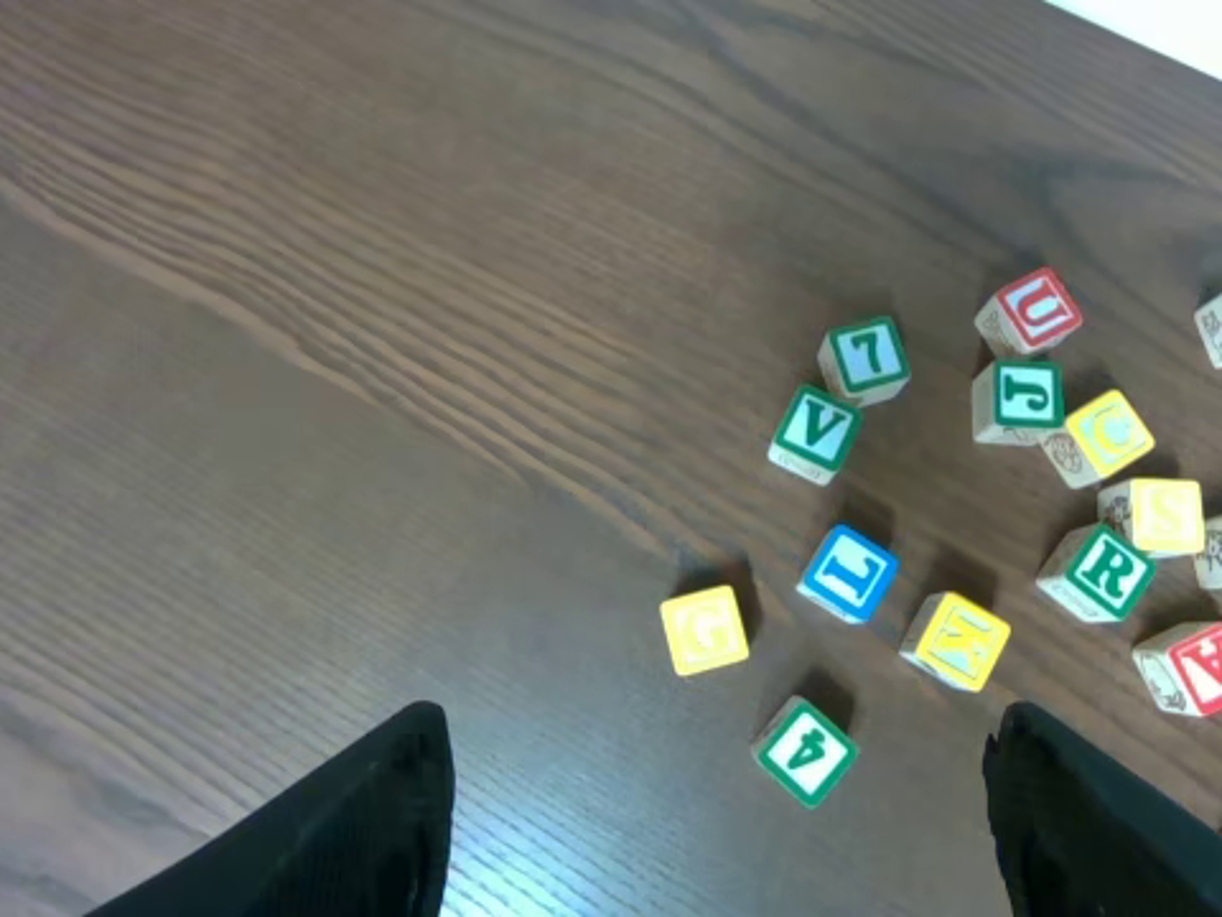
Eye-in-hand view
Prompt: How far is the red-faced cube at x=1027, y=319 from me, looking through this camera?
A) 21.3cm
B) 36.2cm
C) 12.5cm
Response: B

Prompt: I need the width of the yellow cube at x=703, y=632.
A) 6.4cm
B) 1.4cm
C) 2.9cm
Response: C

Prompt: Can you estimate how far the yellow cube at x=703, y=632 is from the red-faced cube at x=1027, y=319?
A) 19.5cm
B) 9.3cm
Response: A

